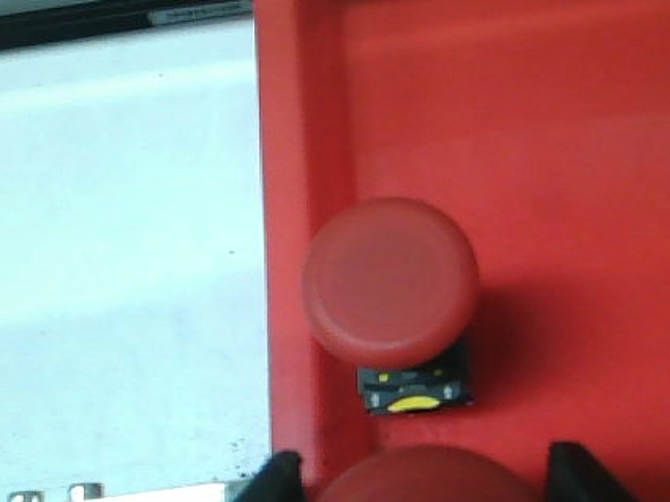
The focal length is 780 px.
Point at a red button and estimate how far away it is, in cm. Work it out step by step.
Position in the image: (389, 270)
Edge pixels: (304, 282), (478, 282)
Size in pixels = 478 - 304 = 174 px
True size ≈ 3.7 cm
Distance = focal length × true size / size in pixels = 780 × 3.7 / 174 = 16.6 cm
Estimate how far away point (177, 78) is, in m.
0.280
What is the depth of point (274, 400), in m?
0.205
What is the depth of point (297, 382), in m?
0.206
